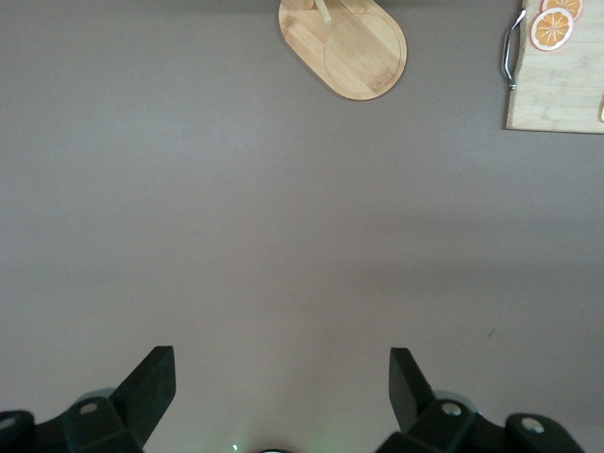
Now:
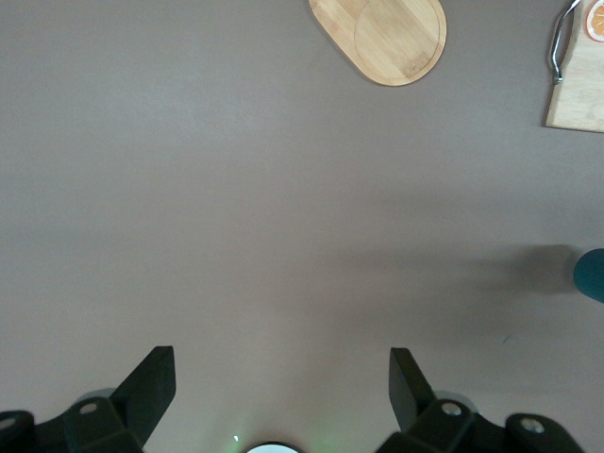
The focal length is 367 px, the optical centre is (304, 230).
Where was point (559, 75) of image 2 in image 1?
[512, 82]
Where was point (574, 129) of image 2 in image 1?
[532, 130]
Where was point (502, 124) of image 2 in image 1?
[466, 129]
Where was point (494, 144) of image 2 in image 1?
[460, 148]
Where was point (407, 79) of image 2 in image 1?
[374, 93]
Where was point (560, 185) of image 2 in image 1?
[525, 182]
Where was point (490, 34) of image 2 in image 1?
[447, 49]
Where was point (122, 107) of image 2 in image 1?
[116, 133]
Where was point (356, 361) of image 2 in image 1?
[347, 363]
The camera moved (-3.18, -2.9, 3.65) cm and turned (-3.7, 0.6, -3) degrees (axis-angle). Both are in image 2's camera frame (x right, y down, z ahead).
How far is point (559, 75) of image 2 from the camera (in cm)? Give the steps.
In image 1: (512, 82)
Lens distortion: small
Corrected for the turn = (512, 82) rotated by (3.7, -0.6, 3) degrees = (521, 66)
Parallax in x = 521 - 559 = -38 px
Pixels from centre = 521 - 304 = 217 px
Depth = (focal length * move right - pixels from centre * move ahead) / parallax = (367 * (-3.18) - 217 * 3.65) / (-38) = (-1167.06 - 792.05) / (-38) = -1959.11 / (-38) = 51.6 cm
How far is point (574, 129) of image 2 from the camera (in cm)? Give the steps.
In image 1: (532, 130)
Lens distortion: small
Corrected for the turn = (532, 130) rotated by (3.7, -0.6, 3) degrees = (537, 117)
Parallax in x = 537 - 574 = -37 px
Pixels from centre = 537 - 304 = 233 px
Depth = (focal length * move right - pixels from centre * move ahead) / parallax = (367 * (-3.18) - 233 * 3.65) / (-37) = (-1167.06 - 850.45) / (-37) = -2017.51 / (-37) = 54.5 cm
